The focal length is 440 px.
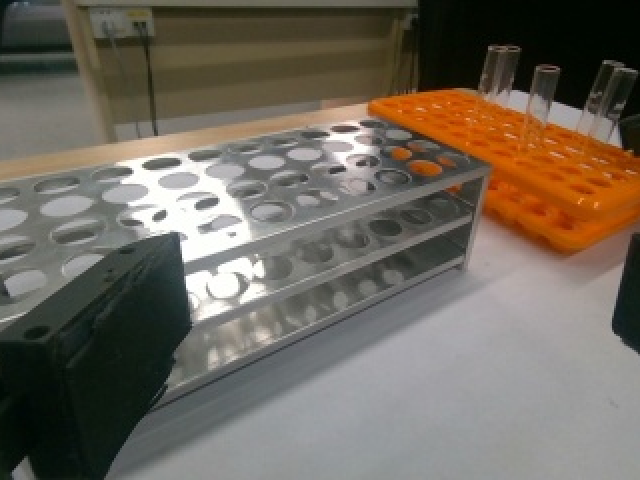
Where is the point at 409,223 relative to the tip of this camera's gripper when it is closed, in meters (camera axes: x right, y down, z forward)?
(0.030, -0.011, 0.125)

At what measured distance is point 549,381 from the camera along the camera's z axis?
0.205m

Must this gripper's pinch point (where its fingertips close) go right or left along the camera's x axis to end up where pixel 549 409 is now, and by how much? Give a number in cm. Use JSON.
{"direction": "right", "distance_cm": 8.7}

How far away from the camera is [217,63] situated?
1545 mm

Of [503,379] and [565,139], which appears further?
[565,139]

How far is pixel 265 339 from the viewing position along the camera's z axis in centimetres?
20.7

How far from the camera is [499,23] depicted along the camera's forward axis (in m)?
1.284

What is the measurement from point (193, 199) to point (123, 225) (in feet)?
0.103

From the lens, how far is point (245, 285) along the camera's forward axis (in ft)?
0.626

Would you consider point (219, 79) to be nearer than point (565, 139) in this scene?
No

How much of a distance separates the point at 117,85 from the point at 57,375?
160.1 centimetres

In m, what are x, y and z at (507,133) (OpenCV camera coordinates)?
(0.163, -0.093, 0.367)

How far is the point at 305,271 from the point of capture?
0.665 ft

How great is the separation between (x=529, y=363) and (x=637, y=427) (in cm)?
5.2

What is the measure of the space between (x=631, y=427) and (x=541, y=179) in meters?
0.163

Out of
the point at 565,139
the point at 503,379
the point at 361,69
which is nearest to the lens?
the point at 503,379

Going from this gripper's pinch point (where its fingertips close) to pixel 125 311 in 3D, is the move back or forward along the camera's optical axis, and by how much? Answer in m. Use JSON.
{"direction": "back", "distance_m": 0.040}

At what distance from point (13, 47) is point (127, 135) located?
8.425 feet

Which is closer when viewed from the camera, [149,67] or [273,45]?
[149,67]

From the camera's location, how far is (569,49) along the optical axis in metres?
1.125

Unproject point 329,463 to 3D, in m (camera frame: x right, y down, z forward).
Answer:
(0.004, 0.089, 0.172)

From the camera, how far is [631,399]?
0.641ft

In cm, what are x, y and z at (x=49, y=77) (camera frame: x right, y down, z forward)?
(-197.2, -119.3, 331.7)

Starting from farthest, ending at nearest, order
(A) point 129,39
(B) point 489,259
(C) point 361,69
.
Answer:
(C) point 361,69 > (A) point 129,39 > (B) point 489,259

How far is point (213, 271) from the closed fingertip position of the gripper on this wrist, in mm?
103

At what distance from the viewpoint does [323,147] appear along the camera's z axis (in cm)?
25.4

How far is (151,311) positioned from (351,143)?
0.660ft
